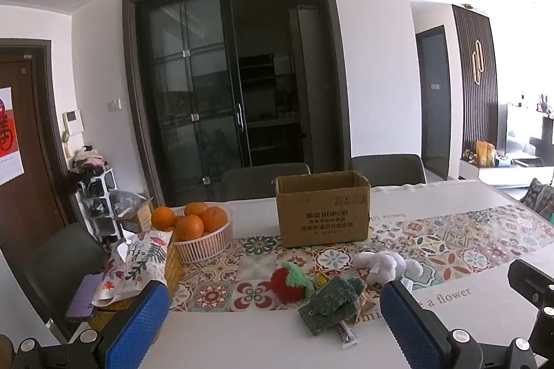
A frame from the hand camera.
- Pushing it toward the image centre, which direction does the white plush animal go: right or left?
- left
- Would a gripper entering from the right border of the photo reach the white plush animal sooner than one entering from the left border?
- yes
